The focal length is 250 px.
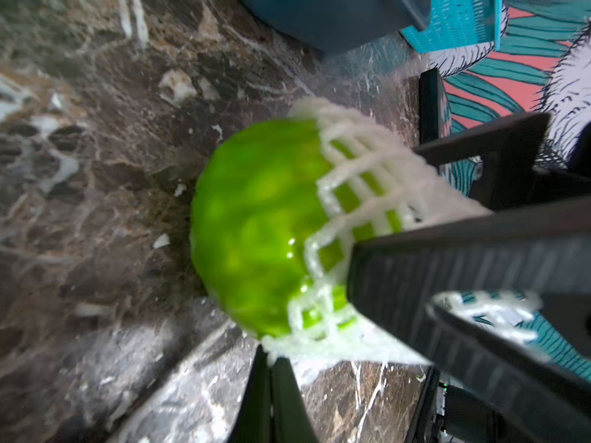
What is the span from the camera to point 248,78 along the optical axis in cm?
12.7

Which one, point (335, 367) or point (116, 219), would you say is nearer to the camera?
point (116, 219)

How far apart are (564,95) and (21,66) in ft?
2.458

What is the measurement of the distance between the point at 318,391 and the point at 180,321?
0.118 m

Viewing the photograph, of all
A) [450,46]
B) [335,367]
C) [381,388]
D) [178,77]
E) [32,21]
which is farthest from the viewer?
[450,46]

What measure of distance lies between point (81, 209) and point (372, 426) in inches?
10.94

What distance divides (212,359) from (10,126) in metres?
0.100

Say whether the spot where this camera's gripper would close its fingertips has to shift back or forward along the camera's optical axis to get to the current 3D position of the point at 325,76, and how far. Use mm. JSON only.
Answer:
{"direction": "forward", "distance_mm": 98}

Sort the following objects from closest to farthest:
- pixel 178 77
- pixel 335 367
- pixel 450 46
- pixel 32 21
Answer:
pixel 32 21
pixel 178 77
pixel 335 367
pixel 450 46

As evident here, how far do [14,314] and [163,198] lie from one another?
50mm

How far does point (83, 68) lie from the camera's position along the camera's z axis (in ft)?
0.230

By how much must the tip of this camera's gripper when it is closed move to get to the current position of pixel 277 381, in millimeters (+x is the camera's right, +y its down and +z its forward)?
(4, -4, -22)

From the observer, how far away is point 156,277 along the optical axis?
87 millimetres

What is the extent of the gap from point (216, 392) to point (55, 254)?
0.266 feet

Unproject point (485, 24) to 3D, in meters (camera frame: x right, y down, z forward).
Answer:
(0.238, -0.235, 0.336)

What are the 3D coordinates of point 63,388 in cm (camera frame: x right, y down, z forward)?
(-6.6, 4.5, 6.5)

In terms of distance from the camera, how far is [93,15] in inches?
2.85

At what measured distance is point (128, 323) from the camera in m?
0.079

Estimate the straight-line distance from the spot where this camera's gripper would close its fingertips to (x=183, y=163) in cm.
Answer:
7.9

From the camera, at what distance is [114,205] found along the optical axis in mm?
76

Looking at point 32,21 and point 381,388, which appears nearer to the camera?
point 32,21

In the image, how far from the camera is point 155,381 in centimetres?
8.6

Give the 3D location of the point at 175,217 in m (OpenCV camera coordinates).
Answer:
(-0.047, -0.002, 0.093)

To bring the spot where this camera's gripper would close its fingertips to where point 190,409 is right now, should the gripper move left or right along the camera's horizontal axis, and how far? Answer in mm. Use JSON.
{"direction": "left", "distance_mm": 32}

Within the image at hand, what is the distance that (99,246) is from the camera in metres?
0.073

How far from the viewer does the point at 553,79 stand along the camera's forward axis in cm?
51.6

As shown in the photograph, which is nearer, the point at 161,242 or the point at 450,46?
the point at 161,242
